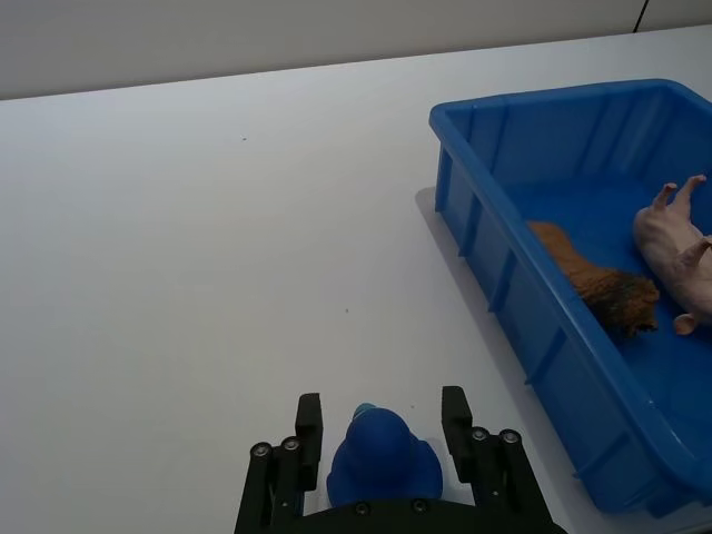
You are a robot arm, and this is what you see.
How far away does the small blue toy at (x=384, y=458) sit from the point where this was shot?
The scene depth at the small blue toy at (x=384, y=458) is 14.7 centimetres.
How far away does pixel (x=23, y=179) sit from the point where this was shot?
The scene depth at pixel (x=23, y=179) is 34.4 centimetres.
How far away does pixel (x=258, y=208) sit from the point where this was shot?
The scene depth at pixel (x=258, y=208) is 32.2 centimetres.
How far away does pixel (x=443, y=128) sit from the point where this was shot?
The scene depth at pixel (x=443, y=128) is 25.8 centimetres.
